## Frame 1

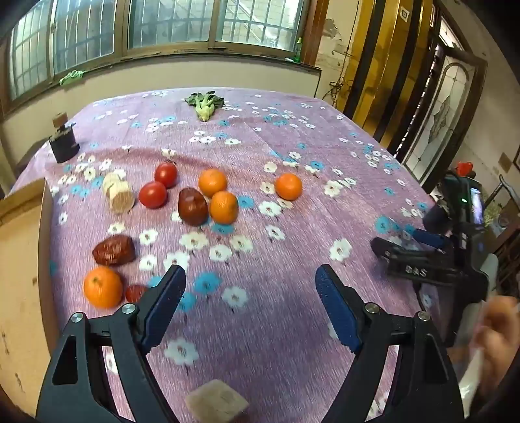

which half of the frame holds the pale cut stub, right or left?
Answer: left
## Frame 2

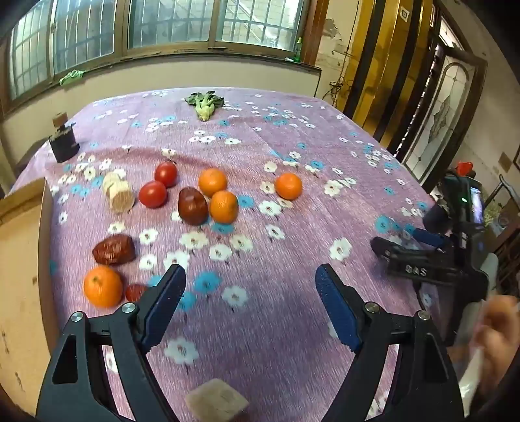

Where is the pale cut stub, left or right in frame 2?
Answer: left
